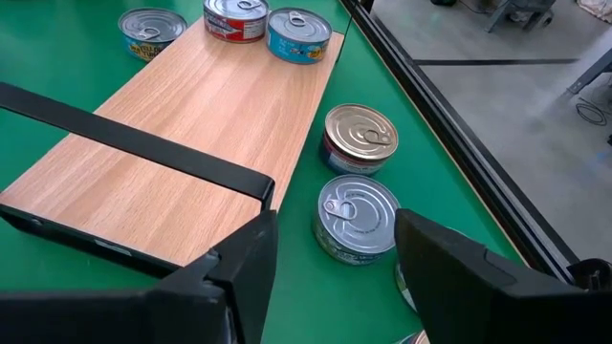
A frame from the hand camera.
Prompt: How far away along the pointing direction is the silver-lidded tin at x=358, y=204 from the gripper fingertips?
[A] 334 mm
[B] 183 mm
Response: B

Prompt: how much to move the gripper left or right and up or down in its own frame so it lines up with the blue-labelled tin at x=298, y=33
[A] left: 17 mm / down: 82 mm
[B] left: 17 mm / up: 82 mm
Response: B

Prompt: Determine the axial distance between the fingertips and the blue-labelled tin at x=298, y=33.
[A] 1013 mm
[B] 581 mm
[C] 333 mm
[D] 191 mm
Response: C

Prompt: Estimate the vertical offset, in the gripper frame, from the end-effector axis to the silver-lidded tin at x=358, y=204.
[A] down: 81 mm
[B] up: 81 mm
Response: A

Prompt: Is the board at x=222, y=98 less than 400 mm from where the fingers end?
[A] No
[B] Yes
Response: B

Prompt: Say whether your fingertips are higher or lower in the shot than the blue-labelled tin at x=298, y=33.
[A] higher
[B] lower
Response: B

